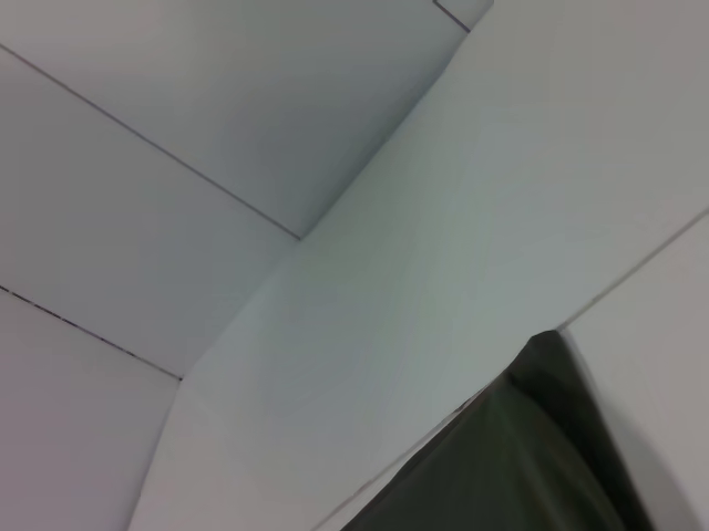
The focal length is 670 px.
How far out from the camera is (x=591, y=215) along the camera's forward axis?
1.440 ft

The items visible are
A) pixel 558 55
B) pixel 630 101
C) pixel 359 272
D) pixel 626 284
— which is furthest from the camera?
pixel 359 272

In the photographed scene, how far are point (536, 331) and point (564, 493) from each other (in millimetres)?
135

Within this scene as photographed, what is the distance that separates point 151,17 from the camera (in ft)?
2.704

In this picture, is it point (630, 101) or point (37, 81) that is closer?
point (630, 101)

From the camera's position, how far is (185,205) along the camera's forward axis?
0.988m

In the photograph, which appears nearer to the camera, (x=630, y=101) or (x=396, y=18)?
(x=630, y=101)

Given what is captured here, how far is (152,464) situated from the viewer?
1.072 m

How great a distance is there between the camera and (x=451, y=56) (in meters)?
0.879

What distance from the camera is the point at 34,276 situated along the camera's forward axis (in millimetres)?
1059

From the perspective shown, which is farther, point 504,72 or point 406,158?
point 406,158

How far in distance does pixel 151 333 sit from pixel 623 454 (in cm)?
96.2

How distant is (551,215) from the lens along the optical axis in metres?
0.478

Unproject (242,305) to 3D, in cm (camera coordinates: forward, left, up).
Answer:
(111.9, 19.9, -6.5)

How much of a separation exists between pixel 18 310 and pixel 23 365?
0.097m

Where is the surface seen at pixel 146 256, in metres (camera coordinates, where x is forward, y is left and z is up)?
(1.045, 0.332, 0.017)

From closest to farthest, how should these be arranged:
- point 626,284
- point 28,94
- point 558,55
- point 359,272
point 626,284
point 558,55
point 359,272
point 28,94

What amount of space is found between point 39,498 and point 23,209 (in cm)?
41.1

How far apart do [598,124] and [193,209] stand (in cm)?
65.5

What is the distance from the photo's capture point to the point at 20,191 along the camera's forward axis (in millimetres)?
965

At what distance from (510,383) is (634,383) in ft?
0.249

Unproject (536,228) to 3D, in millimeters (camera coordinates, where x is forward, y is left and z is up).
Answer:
(485, -127, 28)

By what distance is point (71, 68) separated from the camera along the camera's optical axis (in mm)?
857
